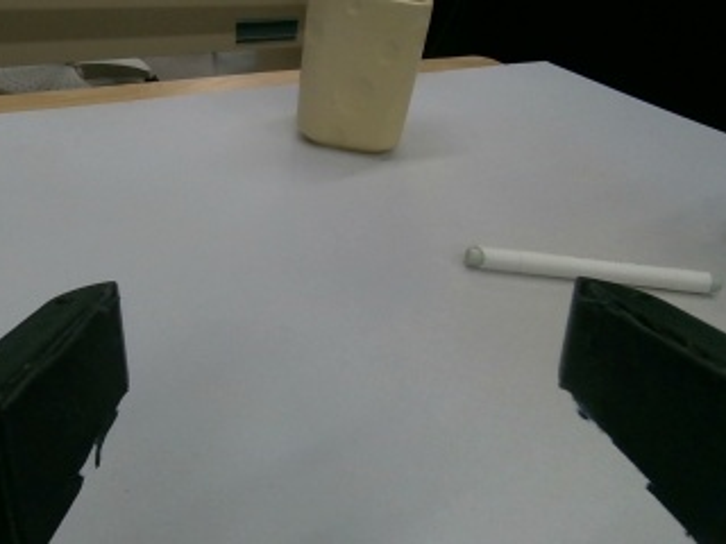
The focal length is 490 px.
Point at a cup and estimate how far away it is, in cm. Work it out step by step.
Location: (366, 69)
Opposite edges: (300, 70), (413, 77)
Span in the image = √((413 - 300)² + (77 - 70)²) = 113 px
Actual span ≈ 8.0 cm
Distance = focal length × actual span / span in the image = 490 × 8.0 / 113 = 34.7 cm
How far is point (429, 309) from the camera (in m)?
0.255
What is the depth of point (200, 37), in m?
1.448
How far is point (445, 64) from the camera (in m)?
0.661
